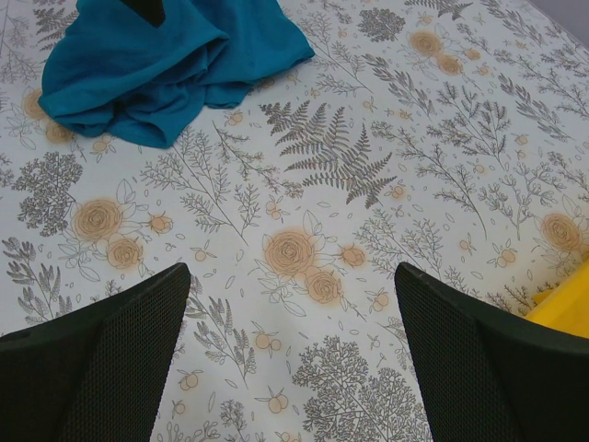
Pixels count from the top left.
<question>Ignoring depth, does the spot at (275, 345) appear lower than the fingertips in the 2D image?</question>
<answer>Yes.</answer>
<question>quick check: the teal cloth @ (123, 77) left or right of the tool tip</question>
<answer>Left.</answer>
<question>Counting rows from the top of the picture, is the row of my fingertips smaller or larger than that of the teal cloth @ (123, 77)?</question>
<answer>Larger.</answer>
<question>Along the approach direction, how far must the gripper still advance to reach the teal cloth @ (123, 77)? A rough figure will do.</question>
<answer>212 millimeters.</answer>
